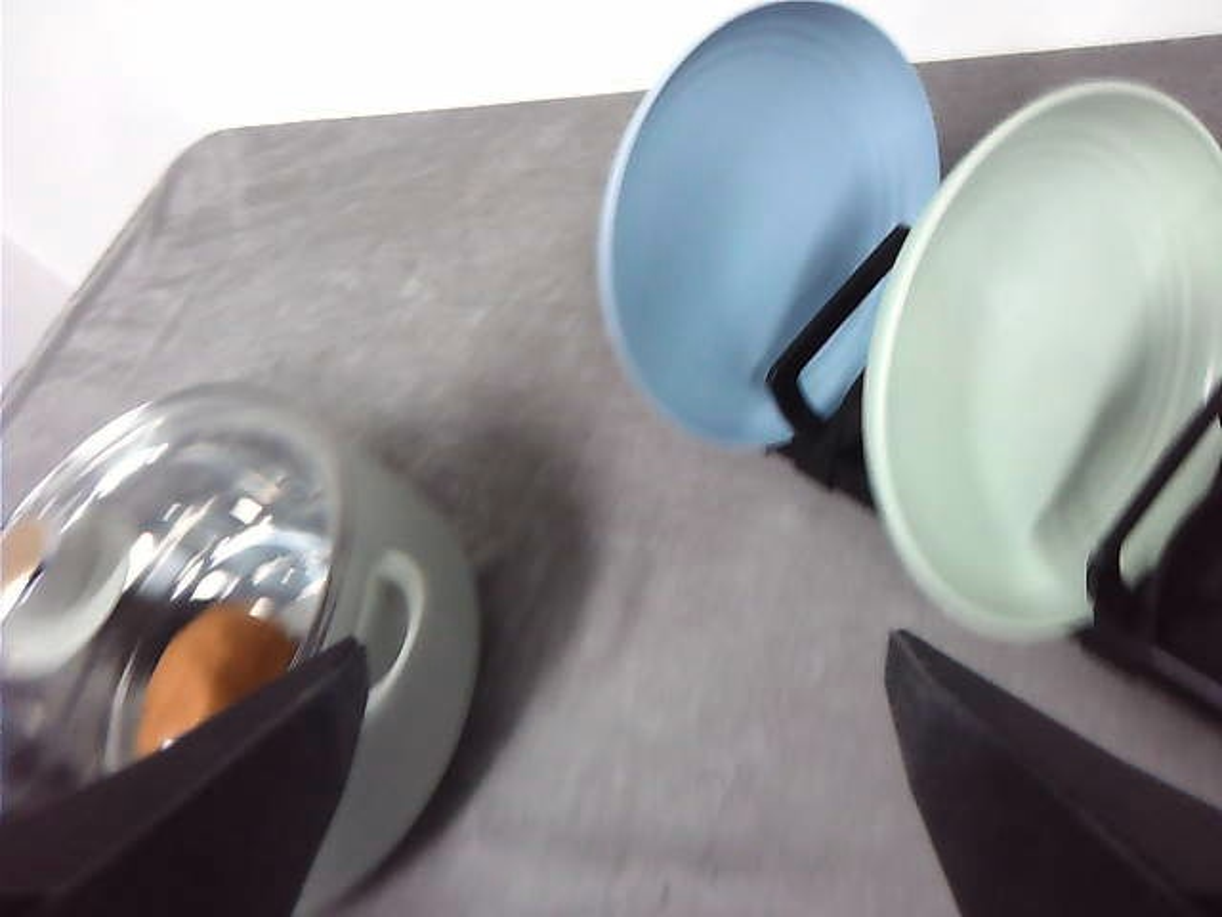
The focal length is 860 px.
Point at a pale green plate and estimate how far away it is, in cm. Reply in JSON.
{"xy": [1045, 348], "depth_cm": 34.8}
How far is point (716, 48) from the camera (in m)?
0.358
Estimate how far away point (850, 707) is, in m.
0.391
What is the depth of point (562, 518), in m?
0.504
